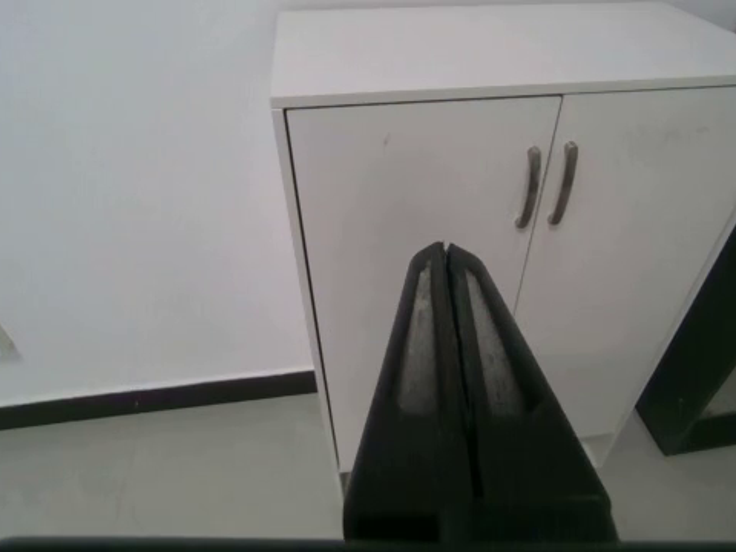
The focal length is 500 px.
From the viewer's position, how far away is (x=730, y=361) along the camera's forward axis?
2.568ft

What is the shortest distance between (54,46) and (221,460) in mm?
768

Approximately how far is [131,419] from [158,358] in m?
0.197

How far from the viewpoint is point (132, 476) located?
40.35 inches

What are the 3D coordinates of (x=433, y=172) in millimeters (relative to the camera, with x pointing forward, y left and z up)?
(479, -63, 99)

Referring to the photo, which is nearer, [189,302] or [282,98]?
[282,98]

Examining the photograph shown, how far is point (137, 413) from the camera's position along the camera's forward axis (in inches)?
43.26

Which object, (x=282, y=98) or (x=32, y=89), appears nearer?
(x=282, y=98)

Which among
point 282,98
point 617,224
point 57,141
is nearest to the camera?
point 282,98

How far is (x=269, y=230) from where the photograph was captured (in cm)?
84.8

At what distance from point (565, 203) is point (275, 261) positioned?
0.531 meters

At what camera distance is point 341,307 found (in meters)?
0.578

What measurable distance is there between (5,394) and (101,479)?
255 millimetres

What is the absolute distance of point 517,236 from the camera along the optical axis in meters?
0.546

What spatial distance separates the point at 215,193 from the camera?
796 millimetres

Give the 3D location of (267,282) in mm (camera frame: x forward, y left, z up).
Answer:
(924, 179, -13)

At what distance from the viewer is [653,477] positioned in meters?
0.973

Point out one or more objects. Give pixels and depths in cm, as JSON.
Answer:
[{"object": "white cabinet", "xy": [529, 184], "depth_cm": 49.2}]
